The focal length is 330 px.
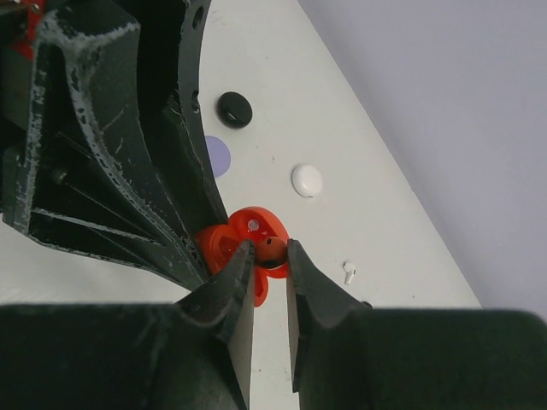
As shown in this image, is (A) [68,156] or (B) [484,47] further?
(B) [484,47]

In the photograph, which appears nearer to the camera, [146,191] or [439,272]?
[146,191]

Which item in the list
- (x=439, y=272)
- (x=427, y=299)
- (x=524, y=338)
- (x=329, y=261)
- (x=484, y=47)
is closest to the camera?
(x=524, y=338)

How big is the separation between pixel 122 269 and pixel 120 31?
267 mm

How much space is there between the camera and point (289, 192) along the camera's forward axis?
1.513 ft

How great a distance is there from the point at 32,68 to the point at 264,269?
0.361ft

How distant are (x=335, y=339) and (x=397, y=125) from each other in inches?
26.55

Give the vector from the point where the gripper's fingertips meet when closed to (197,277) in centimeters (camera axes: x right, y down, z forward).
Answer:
(-3.4, 1.5, 0.4)

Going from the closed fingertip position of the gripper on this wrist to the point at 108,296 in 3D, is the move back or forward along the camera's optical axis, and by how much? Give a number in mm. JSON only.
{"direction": "forward", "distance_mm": 141}

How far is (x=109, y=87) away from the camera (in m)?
0.085

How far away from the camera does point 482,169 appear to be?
601 millimetres

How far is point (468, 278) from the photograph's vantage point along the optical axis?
723mm

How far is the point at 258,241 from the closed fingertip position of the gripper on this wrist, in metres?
0.013

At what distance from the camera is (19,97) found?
95 mm

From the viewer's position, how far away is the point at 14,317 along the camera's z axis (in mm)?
33

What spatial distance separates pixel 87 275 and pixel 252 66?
362 millimetres

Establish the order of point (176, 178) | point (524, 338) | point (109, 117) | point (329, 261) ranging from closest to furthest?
point (524, 338), point (109, 117), point (176, 178), point (329, 261)

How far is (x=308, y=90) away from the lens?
55.7 centimetres

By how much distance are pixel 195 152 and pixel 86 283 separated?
0.213 m

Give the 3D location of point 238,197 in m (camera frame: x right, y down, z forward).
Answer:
(-0.044, -0.012, 0.407)

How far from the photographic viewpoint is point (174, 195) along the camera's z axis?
0.154 m

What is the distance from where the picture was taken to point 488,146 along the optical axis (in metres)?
0.577

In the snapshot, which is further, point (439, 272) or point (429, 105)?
point (439, 272)

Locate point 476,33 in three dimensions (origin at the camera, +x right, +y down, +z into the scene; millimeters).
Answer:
(313, -270, 510)

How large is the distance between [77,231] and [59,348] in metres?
0.126

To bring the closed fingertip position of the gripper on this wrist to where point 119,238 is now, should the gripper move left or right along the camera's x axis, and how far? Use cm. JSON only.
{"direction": "left", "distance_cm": 6.7}

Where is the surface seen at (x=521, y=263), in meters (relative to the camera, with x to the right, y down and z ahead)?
(0.482, 0.110, 0.642)
